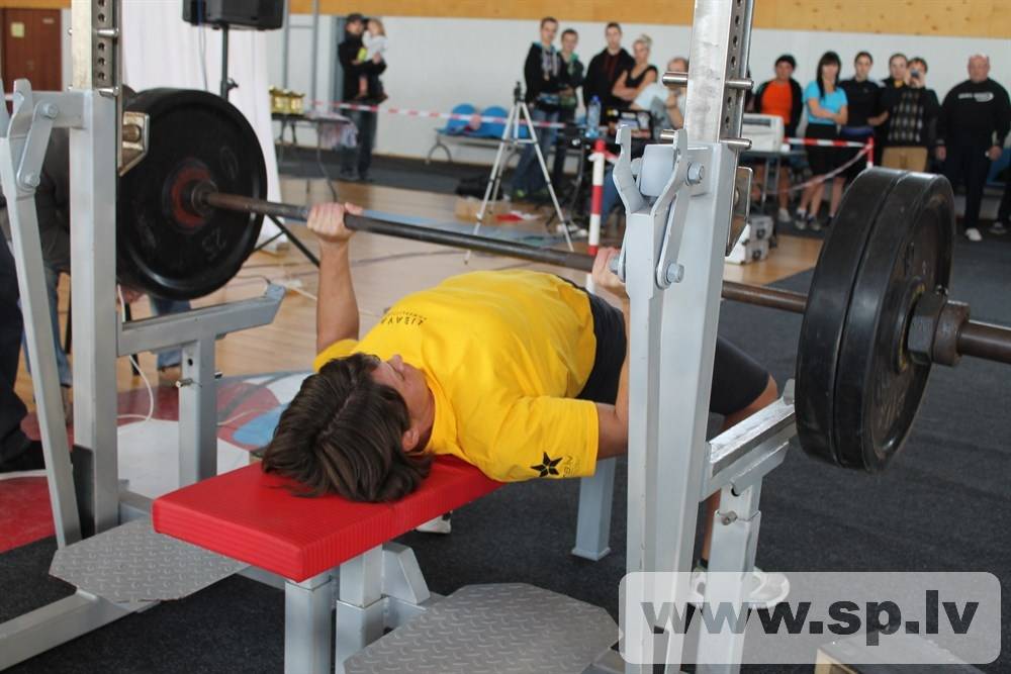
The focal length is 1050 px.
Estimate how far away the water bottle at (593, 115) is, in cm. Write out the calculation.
Edges: (594, 96), (591, 138)
True span ≈ 29.6 cm
Apparent span = sqrt((594 - 591)^2 + (138 - 96)^2) = 42 px
Depth = focal length * true span / apparent span = 1050 * 29.6 / 42 = 740.0 cm
